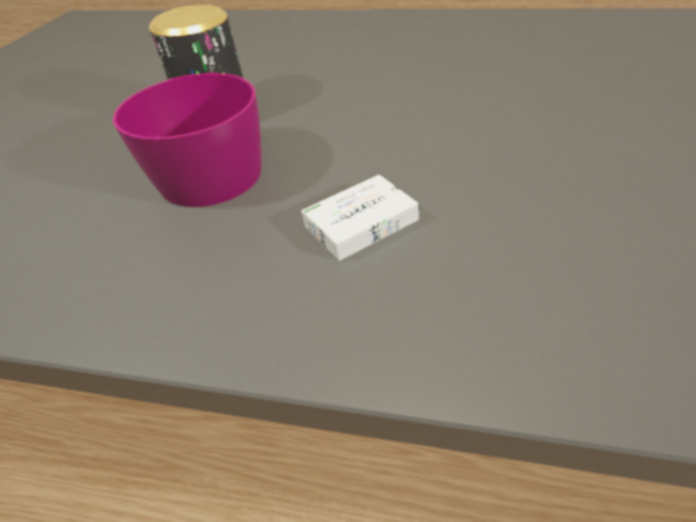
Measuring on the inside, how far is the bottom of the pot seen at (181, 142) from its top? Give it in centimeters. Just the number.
7.3
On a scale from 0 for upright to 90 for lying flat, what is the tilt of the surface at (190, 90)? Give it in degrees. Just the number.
5
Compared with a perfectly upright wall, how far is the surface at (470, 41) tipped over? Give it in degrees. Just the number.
90
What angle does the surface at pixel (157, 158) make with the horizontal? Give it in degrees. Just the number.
83
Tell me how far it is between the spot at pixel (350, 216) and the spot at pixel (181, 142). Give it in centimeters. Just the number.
14.3
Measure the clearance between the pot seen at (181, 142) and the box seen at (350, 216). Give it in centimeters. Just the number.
7.7
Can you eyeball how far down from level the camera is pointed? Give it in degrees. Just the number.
42
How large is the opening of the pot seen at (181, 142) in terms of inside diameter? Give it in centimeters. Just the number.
11.4
